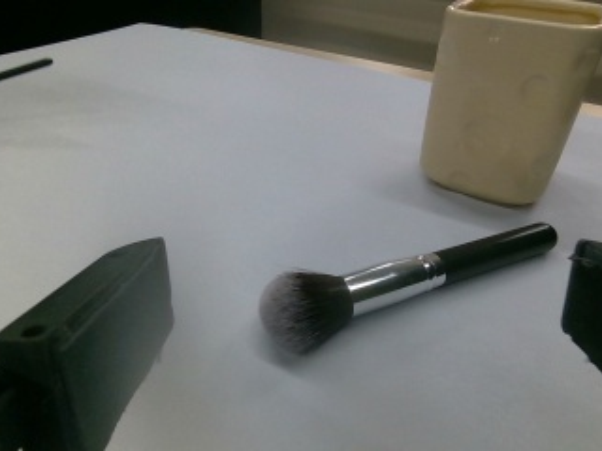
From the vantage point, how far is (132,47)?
55.0 cm

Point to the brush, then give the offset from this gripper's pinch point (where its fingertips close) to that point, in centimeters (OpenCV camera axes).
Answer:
(401, 282), offset (3.0, 2.0, 7.5)

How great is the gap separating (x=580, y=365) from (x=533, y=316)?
28 millimetres

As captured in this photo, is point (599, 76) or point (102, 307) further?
point (599, 76)

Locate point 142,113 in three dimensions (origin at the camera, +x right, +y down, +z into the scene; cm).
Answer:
(-14.3, -10.2, 37.9)

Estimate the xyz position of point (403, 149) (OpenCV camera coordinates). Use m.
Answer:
(0.081, -0.060, 0.318)

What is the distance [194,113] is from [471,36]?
251 mm

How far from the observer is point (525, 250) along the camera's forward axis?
0.678 feet

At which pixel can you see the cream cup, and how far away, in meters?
(516, 100), 0.211 meters

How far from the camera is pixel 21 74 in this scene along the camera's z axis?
46.7cm

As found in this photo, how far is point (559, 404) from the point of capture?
0.496ft

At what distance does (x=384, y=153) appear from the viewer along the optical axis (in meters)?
0.313

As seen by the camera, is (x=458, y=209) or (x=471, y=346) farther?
(x=458, y=209)

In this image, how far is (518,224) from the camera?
23.9 cm

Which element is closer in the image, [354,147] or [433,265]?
[433,265]

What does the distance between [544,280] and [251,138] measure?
0.237 meters

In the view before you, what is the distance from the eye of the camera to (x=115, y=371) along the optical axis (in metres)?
0.070

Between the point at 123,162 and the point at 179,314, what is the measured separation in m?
0.162

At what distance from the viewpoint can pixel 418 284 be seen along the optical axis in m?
0.189
